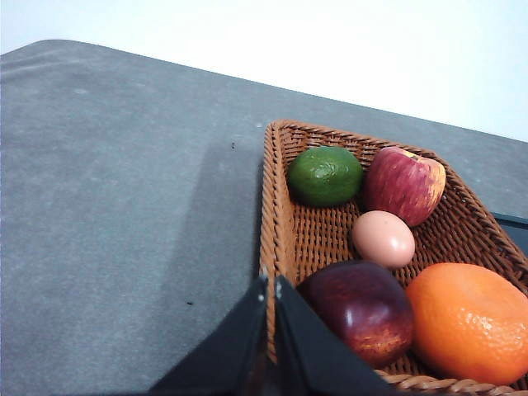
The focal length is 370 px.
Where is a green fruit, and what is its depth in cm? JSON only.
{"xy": [325, 176], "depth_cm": 33.6}
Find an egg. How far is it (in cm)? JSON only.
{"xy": [384, 238], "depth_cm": 28.5}
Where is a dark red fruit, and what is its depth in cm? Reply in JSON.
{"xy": [363, 310], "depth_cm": 19.3}
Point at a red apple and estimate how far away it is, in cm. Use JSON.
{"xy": [404, 185], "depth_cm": 33.2}
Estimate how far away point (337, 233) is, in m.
0.340
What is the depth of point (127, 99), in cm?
51.0
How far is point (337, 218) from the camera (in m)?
0.363
